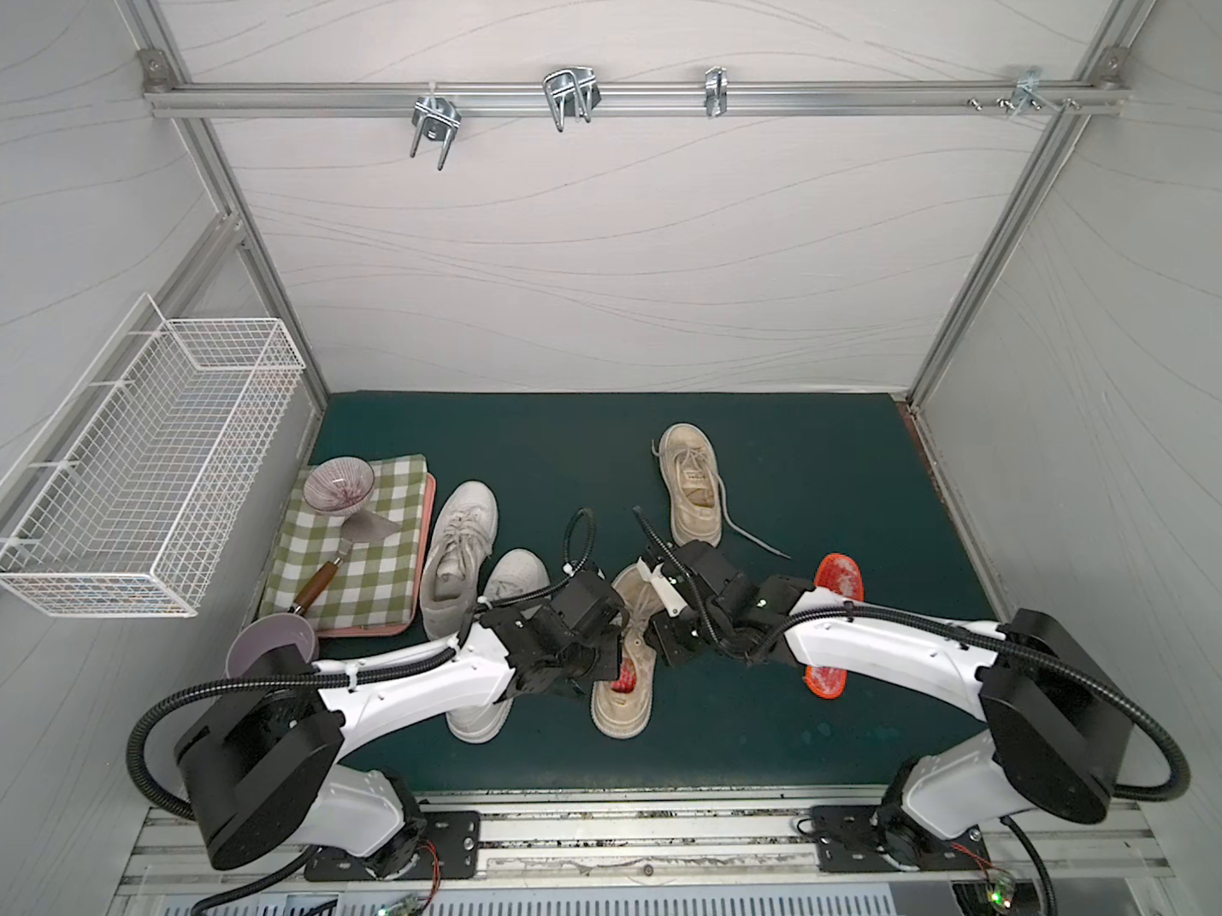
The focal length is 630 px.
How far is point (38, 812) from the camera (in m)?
0.634
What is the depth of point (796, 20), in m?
0.772
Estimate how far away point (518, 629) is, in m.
0.629
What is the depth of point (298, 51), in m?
0.794
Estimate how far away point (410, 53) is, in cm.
80.3
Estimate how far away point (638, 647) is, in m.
0.844
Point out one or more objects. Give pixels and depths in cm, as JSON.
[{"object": "metal crossbar rail", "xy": [160, 98], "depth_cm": 78.0}, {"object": "green checkered cloth", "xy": [377, 582], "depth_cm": 97.6}, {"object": "white wire basket", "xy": [121, 505], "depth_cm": 68.8}, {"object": "metal bracket hook", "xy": [1027, 88], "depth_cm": 77.5}, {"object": "metal clip hook", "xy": [716, 98], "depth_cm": 79.0}]
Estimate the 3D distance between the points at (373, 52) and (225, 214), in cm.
33.5
